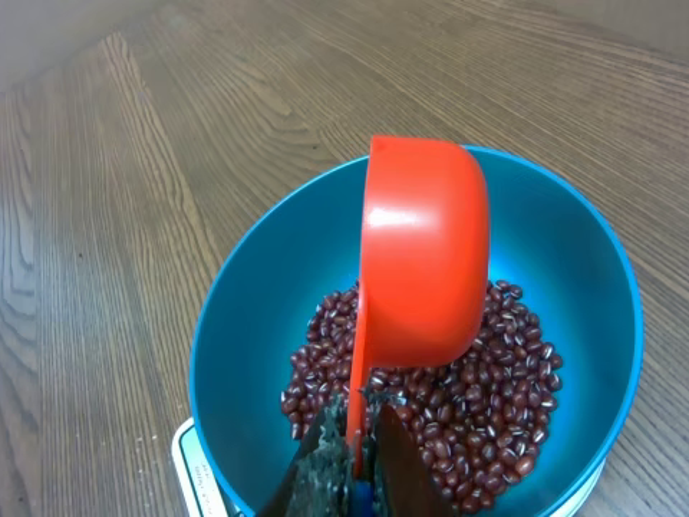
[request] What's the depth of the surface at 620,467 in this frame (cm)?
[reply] 20.3 centimeters.
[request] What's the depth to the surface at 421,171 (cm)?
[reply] 10.6 centimeters.
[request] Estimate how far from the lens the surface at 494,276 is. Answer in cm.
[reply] 23.0 centimeters.
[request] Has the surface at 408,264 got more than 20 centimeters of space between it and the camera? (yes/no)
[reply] No.
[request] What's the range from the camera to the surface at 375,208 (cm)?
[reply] 10.2 centimeters.
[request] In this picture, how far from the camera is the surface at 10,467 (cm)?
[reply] 32.0 centimeters.
